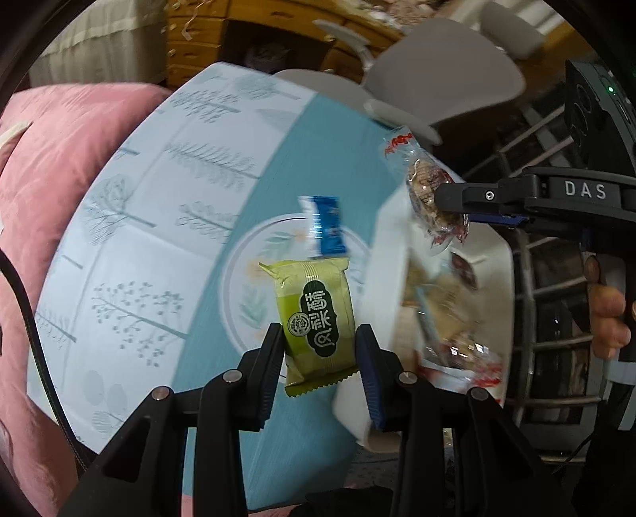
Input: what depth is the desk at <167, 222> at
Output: Approximately 245 mm.
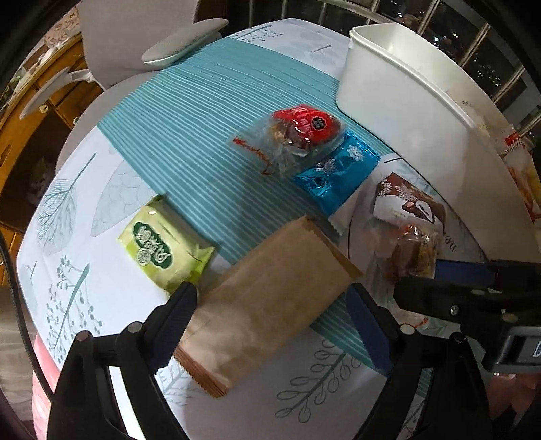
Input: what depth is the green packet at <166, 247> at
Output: Approximately 118 mm.
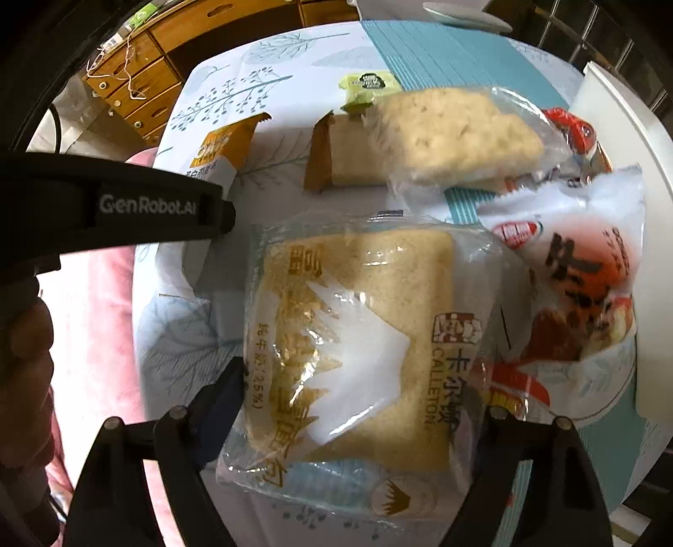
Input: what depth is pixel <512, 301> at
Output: Approximately 124 mm.
